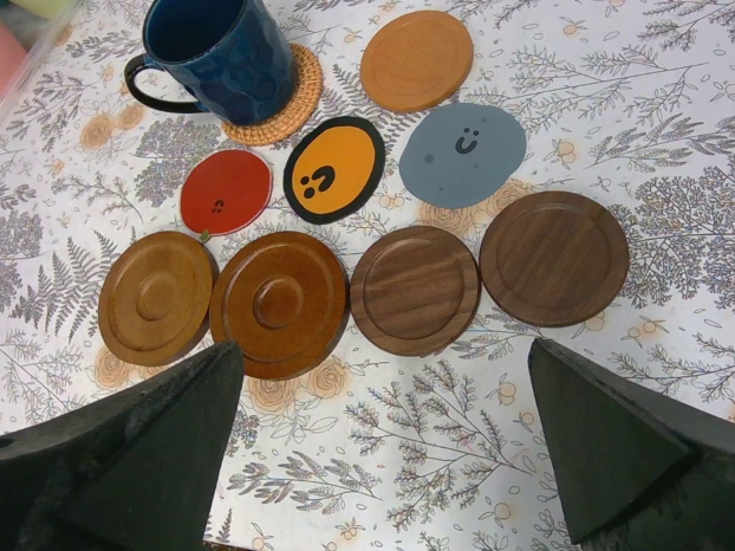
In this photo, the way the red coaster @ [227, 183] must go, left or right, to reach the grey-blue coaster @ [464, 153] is right.
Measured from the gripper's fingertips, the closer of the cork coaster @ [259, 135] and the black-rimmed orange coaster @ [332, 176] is the black-rimmed orange coaster.
